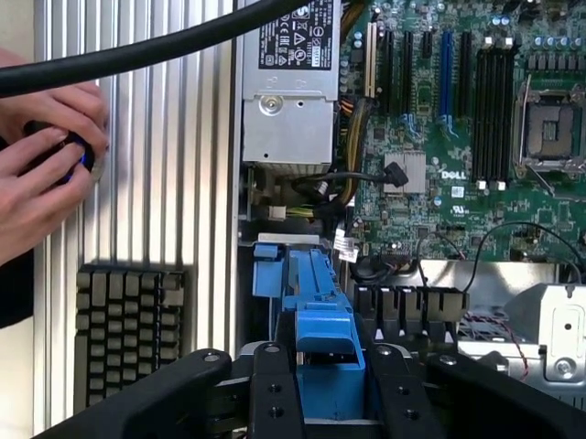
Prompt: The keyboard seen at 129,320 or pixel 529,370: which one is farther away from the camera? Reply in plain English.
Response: I think the keyboard seen at 129,320.

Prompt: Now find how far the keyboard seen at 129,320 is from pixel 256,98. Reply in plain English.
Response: Just about 289 mm.

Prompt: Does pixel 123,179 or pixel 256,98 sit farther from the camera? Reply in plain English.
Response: pixel 123,179

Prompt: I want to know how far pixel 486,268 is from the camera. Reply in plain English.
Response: I'd say 407 mm.

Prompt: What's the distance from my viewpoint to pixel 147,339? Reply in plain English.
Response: Around 396 mm.

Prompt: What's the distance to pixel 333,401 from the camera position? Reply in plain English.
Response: 107 mm, roughly.

